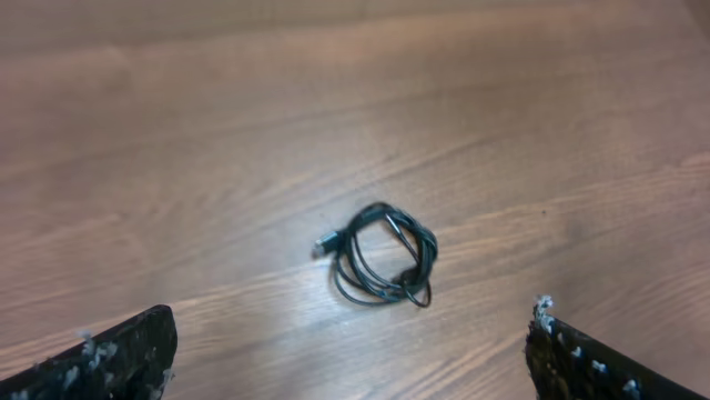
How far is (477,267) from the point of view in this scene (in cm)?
50.6

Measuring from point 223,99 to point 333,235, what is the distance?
251 millimetres

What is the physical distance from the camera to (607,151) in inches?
24.24

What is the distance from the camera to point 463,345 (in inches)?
18.46

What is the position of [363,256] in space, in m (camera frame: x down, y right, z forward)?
(0.074, 0.010, 0.481)

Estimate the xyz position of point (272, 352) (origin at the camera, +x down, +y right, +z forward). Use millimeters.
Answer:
(180, -99, 425)

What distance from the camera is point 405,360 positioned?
0.450 m

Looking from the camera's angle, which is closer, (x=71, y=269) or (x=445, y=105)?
(x=71, y=269)

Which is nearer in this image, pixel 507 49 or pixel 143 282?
pixel 143 282

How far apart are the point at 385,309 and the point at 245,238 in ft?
0.660

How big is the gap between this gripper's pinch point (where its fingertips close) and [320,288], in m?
0.373

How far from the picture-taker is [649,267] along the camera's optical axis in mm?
559

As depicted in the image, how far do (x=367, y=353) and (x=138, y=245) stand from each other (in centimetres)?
31.0

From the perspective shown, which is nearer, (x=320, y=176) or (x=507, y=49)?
(x=320, y=176)

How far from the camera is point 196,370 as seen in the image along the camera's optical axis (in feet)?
1.329

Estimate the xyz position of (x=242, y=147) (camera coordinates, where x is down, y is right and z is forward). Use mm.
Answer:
(-74, -157, 497)

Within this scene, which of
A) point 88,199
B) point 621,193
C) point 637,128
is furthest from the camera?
point 637,128

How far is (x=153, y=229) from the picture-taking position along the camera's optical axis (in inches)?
17.44

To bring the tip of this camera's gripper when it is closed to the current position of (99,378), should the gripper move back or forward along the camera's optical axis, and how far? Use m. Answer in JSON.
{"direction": "back", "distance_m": 0.027}

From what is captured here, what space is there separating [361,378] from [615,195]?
0.502 metres

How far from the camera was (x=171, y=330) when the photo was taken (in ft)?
0.306

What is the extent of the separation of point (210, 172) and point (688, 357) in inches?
28.82

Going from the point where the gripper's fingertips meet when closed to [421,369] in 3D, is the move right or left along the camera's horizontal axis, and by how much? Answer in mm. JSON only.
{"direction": "right", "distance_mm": 82}

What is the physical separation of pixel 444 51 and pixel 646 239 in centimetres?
45.0

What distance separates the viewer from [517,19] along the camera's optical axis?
0.675m

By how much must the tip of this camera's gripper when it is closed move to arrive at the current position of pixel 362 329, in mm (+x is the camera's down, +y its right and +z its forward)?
(128, 9, 356)

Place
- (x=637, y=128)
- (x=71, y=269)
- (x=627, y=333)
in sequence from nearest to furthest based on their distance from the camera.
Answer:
(x=71, y=269), (x=627, y=333), (x=637, y=128)
